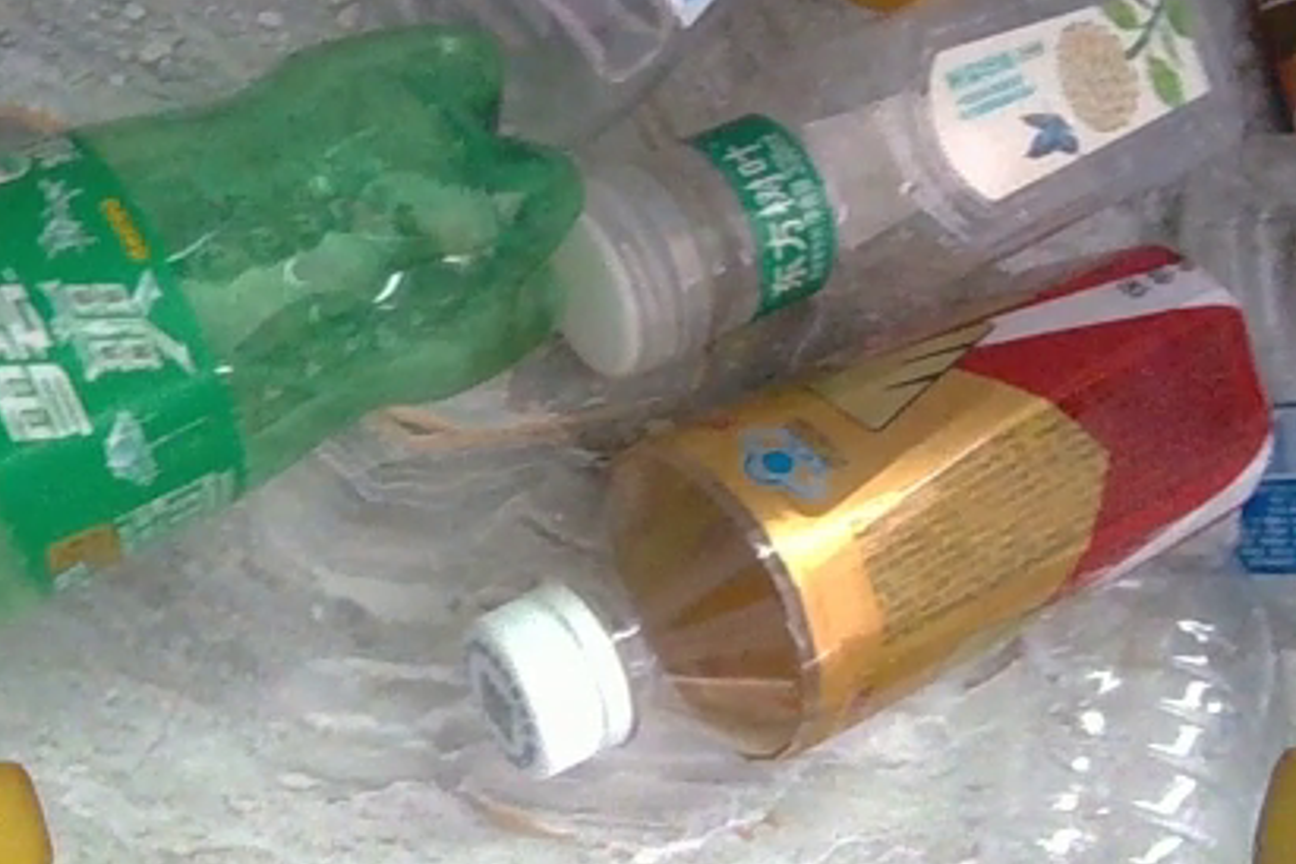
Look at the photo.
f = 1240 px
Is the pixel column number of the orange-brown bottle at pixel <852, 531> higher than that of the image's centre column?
Yes.
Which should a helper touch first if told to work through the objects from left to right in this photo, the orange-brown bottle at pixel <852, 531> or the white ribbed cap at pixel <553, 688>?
The white ribbed cap.
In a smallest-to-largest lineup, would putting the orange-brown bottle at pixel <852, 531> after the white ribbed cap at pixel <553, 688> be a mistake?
No.
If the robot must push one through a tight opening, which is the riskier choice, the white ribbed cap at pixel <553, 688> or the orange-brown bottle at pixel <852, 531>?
The orange-brown bottle.
